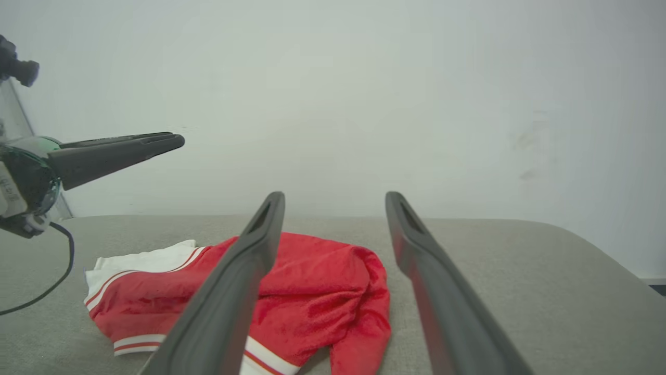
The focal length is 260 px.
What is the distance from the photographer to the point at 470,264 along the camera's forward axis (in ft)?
1.07

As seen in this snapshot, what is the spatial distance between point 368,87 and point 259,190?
38.3 cm

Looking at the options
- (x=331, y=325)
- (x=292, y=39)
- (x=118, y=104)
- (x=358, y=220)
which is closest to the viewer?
(x=331, y=325)

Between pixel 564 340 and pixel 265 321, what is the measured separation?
279mm

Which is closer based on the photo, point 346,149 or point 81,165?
point 81,165

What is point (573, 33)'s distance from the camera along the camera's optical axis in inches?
18.73

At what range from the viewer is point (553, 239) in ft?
1.26

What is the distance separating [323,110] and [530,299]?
0.50 meters

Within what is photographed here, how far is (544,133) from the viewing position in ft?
1.79

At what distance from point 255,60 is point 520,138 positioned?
0.62 m

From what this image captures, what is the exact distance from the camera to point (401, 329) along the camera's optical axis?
9.60 inches

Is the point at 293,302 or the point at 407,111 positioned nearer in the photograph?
the point at 293,302

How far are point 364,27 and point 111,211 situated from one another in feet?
3.04

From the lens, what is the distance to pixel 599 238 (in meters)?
0.60

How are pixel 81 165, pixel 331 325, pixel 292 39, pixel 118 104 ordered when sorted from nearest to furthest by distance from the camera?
pixel 81 165 < pixel 331 325 < pixel 292 39 < pixel 118 104

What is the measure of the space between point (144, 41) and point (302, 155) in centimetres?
46.7

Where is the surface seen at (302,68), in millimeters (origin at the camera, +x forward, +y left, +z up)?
(568, 65, 260)

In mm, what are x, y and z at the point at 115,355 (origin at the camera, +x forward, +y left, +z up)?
(229, 206, -164)

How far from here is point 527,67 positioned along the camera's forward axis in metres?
0.51

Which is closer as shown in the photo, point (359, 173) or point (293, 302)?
point (293, 302)

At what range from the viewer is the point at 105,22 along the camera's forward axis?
0.59 m

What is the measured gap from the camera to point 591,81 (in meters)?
0.50

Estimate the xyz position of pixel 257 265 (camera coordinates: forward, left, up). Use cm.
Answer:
(7.8, 2.3, -2.5)
